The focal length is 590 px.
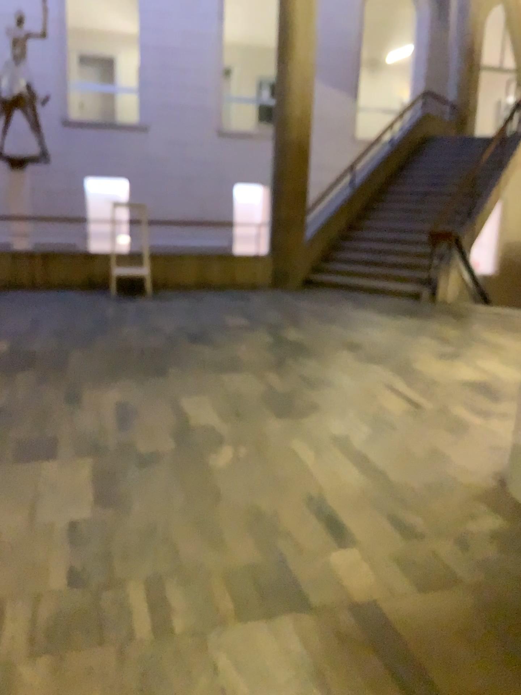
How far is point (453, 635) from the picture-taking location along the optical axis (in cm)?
192

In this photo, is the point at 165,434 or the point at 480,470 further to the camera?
the point at 165,434

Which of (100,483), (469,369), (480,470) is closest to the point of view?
(100,483)

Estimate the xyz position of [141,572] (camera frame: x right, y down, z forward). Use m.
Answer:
(-0.44, 0.86, 2.18)

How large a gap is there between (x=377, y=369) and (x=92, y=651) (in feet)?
11.3

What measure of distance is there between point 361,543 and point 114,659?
3.53 ft

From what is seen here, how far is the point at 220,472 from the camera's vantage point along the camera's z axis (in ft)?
9.79

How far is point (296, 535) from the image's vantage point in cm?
245

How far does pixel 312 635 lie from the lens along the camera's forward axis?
1.90 m

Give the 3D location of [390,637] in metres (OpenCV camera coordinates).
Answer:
(0.42, 0.96, 1.90)

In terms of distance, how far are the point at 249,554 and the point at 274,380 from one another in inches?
89.1

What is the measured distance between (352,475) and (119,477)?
1.17 meters

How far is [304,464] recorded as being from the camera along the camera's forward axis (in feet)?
10.2

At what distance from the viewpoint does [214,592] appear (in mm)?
2088

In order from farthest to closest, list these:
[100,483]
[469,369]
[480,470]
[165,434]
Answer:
[469,369]
[165,434]
[480,470]
[100,483]

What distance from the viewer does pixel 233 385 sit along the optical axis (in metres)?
4.34

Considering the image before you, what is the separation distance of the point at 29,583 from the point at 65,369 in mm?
2616

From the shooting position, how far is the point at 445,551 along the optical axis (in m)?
2.39

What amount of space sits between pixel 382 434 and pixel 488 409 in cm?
94

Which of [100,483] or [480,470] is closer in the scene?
[100,483]

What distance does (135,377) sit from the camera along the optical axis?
4.41 meters

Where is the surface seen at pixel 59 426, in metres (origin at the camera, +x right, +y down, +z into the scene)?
(-1.18, 0.51, 3.49)
